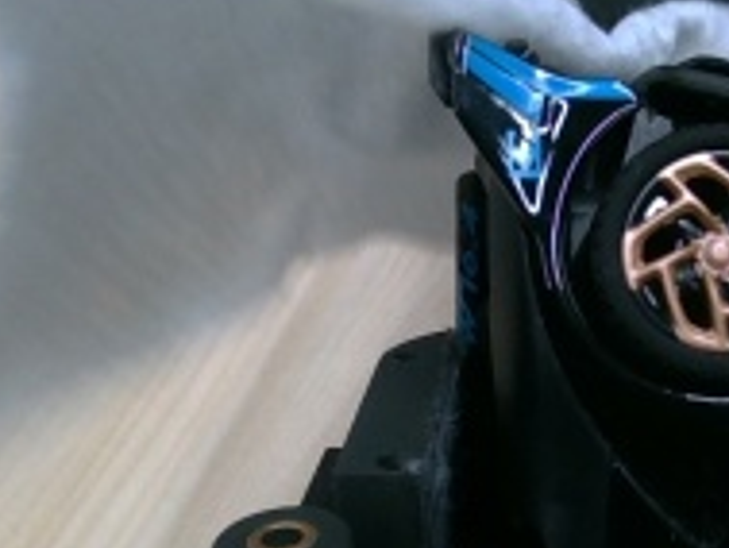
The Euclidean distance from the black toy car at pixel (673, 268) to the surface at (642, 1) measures 1.2 inches.
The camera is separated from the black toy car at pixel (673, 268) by 2.8 inches.
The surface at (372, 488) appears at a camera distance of 2.8 inches.
